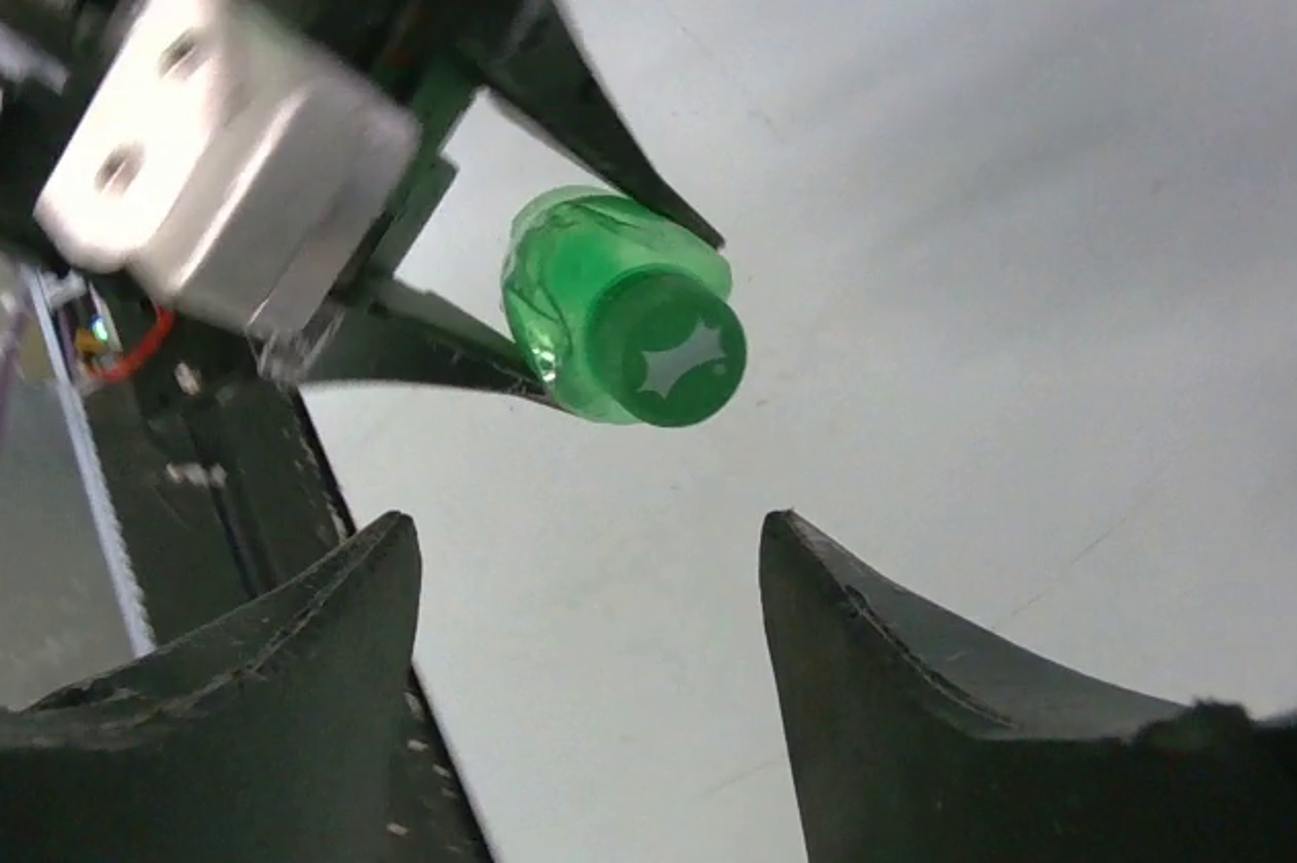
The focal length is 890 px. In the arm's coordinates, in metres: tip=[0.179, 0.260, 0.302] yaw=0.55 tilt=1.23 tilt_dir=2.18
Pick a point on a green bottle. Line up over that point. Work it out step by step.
Green bottle: at (630, 335)
Spot straight below the gripper: (699, 658)
Error right in the picture ≈ 0.006 m, ignoring height (the point only appears left of the landing spot because of the viewpoint)
Error up in the picture ≈ 0.041 m
Picture right, in the arm's axes = (cos(yaw), sin(yaw)) = (cos(0.55), sin(0.55)) = (0.853, 0.523)
Picture up, in the arm's axes = (-sin(yaw), cos(yaw)) = (-0.523, 0.853)
Move = error right × picture right + error up × picture up = 0.006 × (0.853, 0.523) + 0.041 × (-0.523, 0.853) = (-0.016, 0.038) m
New position = tip + move = (0.179, 0.260) + (-0.016, 0.038) = (0.163, 0.298) m
Distance to move = √((-0.016)² + 0.038²) = 0.041 m
Lined up already (within 0.02 m)? 0.041 ≥ 0.02, so no
